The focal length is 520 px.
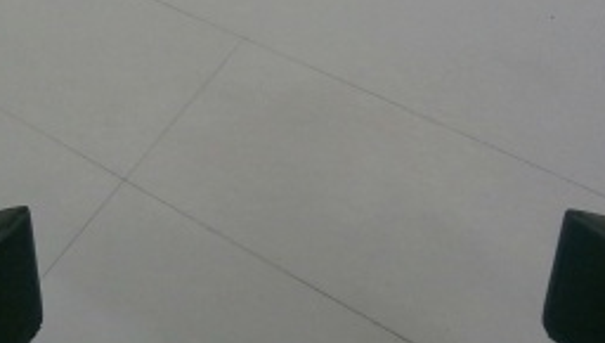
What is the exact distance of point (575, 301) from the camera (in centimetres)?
8.4

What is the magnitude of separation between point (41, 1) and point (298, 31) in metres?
0.133

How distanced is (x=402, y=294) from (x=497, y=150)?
0.078 meters

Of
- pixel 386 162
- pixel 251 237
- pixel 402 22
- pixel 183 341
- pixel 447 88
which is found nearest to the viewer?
pixel 183 341

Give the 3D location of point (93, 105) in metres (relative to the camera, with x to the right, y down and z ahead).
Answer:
(-0.094, -0.030, 0.223)

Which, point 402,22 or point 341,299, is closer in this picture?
point 341,299

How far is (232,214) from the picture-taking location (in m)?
0.200

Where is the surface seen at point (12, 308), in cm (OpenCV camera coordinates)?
(-4.8, 2.3, 7.8)

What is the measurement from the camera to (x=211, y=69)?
0.238 metres

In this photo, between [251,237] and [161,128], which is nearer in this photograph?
[251,237]

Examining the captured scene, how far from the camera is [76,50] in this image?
0.784 ft

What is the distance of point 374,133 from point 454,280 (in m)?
0.069

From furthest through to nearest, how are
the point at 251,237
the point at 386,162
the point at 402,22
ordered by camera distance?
the point at 402,22, the point at 386,162, the point at 251,237

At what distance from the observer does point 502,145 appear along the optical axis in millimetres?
227

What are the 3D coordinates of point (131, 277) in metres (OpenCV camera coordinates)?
(-0.063, 0.039, 0.183)

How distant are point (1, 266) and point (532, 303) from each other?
176 millimetres

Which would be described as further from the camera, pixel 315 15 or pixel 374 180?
pixel 315 15

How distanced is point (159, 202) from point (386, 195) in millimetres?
90

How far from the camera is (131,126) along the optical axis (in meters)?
0.218

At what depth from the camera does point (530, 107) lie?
239 mm

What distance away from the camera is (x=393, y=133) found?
0.741ft

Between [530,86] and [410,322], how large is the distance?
127 millimetres

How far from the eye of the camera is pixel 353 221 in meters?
0.203
